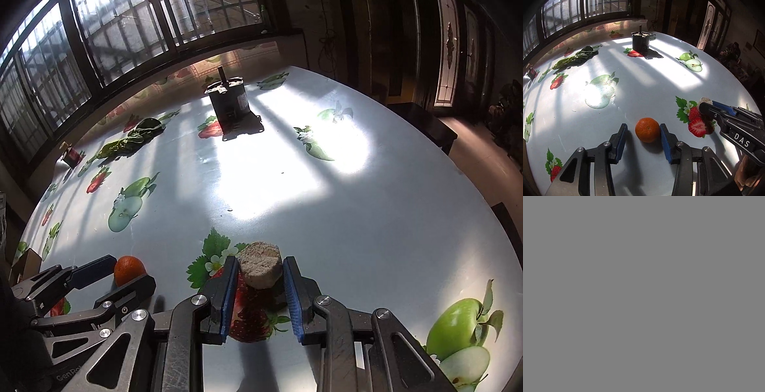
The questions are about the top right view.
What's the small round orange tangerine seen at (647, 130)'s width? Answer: Around 2.9cm.
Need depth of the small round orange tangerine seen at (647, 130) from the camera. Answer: Around 10.0cm.
